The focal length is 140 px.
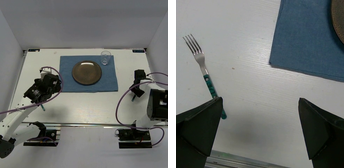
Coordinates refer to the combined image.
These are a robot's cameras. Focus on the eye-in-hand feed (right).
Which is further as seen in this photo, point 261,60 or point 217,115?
point 261,60

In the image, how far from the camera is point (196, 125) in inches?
3.82

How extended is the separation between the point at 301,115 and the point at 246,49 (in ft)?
0.81

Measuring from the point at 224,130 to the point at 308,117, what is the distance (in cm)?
27.8

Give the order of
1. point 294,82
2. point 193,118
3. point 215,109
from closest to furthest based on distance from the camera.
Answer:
point 193,118, point 215,109, point 294,82

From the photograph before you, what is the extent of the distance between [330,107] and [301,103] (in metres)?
0.24

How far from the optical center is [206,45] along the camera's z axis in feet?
1.13

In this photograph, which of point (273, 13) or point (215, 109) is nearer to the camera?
point (215, 109)

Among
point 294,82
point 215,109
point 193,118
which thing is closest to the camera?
point 193,118

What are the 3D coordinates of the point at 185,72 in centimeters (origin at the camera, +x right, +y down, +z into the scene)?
(-18.4, -2.9, 34.6)

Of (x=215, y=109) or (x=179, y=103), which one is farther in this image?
(x=179, y=103)

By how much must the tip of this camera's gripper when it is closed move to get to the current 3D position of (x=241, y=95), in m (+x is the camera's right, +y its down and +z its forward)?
(-0.046, 0.009, 0.190)

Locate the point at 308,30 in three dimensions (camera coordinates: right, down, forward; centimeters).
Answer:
(11.9, -12.9, 32.9)

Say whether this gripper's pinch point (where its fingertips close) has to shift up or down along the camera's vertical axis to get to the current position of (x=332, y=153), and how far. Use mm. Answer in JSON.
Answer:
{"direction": "down", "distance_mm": 19}

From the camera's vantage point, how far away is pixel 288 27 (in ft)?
1.09

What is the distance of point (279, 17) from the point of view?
1.095 ft

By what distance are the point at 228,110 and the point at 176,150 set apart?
0.27 m

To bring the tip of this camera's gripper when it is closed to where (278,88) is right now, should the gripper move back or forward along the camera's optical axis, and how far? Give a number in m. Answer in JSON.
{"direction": "forward", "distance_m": 0.186}

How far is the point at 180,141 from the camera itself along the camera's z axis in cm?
7.9

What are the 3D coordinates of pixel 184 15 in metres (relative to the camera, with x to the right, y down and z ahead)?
(-0.188, -0.169, 0.346)

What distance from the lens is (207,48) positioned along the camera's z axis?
34.3 centimetres

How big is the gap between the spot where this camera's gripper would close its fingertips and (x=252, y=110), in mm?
196

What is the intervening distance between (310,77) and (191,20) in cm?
32.6

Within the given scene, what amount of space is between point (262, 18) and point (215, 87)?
20.6 cm

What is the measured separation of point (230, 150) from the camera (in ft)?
1.12

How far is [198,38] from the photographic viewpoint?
34.4 cm

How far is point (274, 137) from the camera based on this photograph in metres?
0.34
